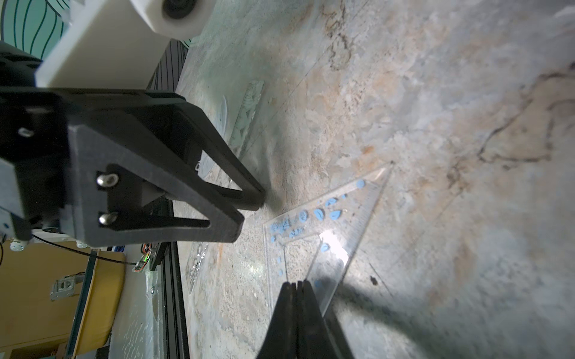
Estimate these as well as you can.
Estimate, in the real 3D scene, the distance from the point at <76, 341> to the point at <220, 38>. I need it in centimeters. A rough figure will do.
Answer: about 78cm
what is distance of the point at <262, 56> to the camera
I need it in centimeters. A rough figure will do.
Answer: about 18cm
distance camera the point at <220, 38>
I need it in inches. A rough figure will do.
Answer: about 12in
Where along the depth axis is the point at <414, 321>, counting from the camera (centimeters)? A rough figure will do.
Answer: about 7cm
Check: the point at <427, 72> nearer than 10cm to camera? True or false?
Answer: true
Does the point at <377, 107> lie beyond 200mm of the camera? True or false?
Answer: false
